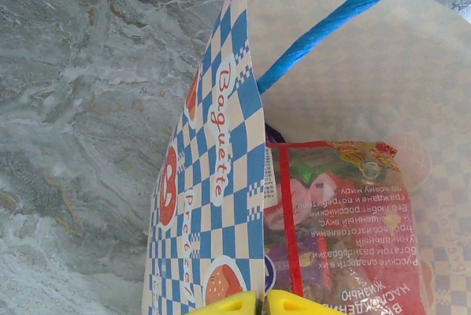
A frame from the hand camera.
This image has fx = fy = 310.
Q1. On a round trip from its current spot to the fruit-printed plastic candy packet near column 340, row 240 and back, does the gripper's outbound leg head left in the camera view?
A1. no

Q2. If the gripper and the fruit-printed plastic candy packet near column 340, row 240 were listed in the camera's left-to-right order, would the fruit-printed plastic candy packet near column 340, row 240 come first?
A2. no

